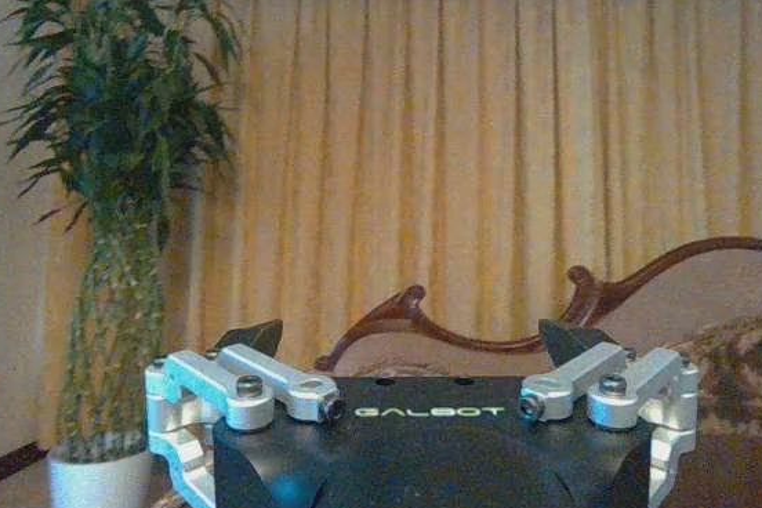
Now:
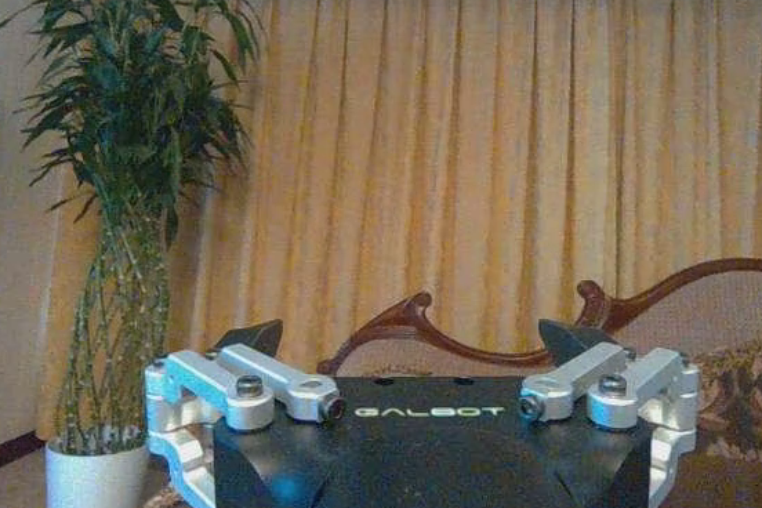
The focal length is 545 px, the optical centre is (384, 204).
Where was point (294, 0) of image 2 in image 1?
[274, 0]
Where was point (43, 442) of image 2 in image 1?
[45, 452]
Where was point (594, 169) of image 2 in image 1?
[580, 155]
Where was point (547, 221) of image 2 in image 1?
[536, 209]
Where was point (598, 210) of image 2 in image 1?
[585, 196]
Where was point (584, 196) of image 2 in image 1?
[571, 183]
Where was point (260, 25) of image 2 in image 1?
[241, 26]
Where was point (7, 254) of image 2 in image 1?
out of view
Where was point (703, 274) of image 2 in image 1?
[689, 254]
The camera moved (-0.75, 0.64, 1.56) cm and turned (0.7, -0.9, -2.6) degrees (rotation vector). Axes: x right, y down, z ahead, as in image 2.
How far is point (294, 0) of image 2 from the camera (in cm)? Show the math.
Same point in image 1: (274, 0)
Lens distortion: small
Without the rotation = (274, 0) rotated by (-0.7, 0.9, 2.6) degrees = (292, 4)
Parallax in y = 4 - 0 = 4 px, too small to triangulate
Depth ≈ 258.0 cm
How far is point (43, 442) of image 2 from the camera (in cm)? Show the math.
Same point in image 1: (45, 452)
Lens distortion: small
Without the rotation = (45, 452) rotated by (-0.7, 0.9, 2.6) degrees = (44, 442)
Parallax in x = 44 - 43 = 1 px, too small to triangulate
Depth ≈ 251.1 cm
